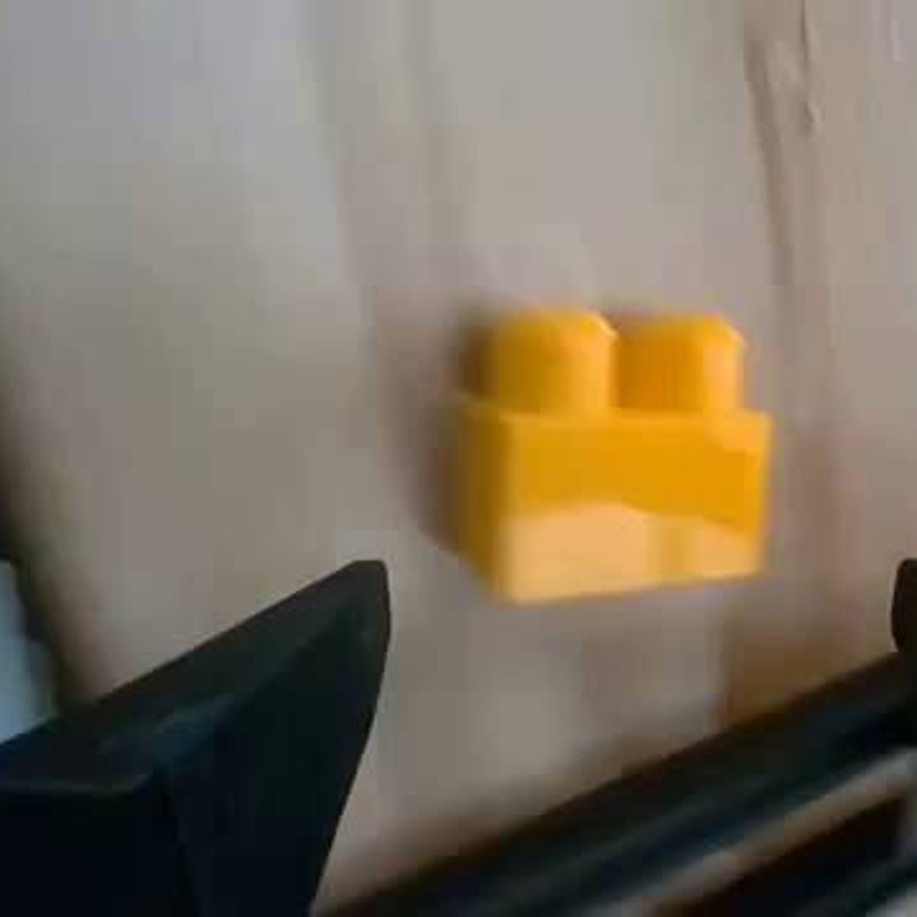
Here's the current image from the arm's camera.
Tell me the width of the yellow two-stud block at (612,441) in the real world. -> 70 mm
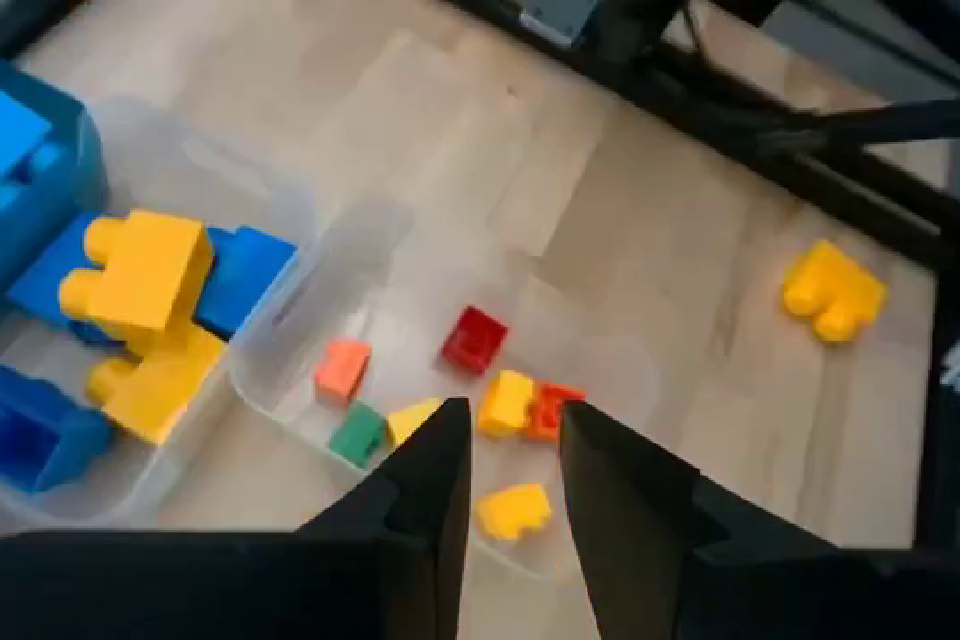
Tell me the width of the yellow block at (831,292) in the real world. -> 69 mm
